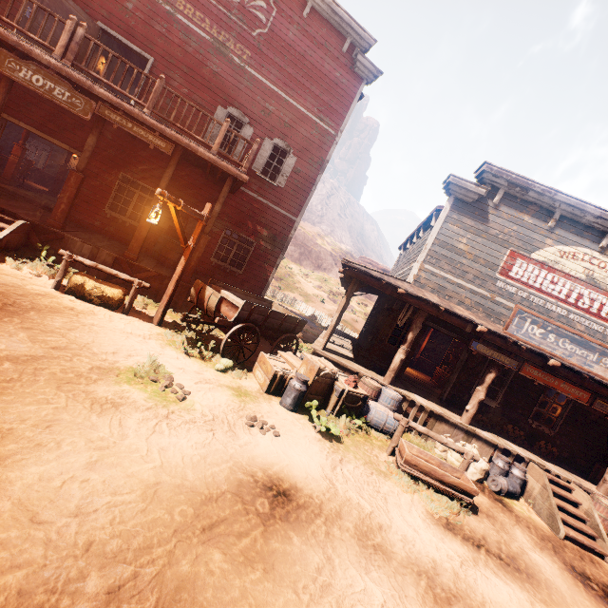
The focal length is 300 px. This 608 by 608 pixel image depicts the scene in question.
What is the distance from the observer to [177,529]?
2.90 meters

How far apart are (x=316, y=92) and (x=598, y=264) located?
12.0 m

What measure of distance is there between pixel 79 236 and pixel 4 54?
423cm

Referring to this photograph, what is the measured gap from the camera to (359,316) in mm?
37406

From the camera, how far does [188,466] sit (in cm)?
372

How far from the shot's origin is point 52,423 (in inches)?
134

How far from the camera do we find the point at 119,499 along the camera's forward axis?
290 cm

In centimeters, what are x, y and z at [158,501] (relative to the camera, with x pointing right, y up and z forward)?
(-148, -200, 308)

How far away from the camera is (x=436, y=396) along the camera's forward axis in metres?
11.3

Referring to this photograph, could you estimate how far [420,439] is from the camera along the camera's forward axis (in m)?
8.90

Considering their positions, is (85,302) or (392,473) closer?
(392,473)

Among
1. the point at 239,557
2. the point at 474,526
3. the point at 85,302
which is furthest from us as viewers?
the point at 85,302

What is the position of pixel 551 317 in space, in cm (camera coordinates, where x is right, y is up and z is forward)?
(829, -46, 1018)

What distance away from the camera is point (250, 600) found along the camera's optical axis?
2588 millimetres

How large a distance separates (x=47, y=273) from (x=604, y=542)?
47.5 feet

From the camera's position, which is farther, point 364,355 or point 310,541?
point 364,355

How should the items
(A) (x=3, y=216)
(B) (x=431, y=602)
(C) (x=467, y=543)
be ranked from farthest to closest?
(A) (x=3, y=216) → (C) (x=467, y=543) → (B) (x=431, y=602)

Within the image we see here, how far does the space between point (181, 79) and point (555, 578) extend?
1645cm

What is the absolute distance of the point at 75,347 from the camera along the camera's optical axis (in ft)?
16.7

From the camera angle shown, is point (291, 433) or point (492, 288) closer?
point (291, 433)

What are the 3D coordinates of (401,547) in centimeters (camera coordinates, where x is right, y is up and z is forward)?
(132, -329, 411)

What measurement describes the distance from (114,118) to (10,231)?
3.81 metres

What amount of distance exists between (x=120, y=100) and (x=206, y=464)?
9.06 metres
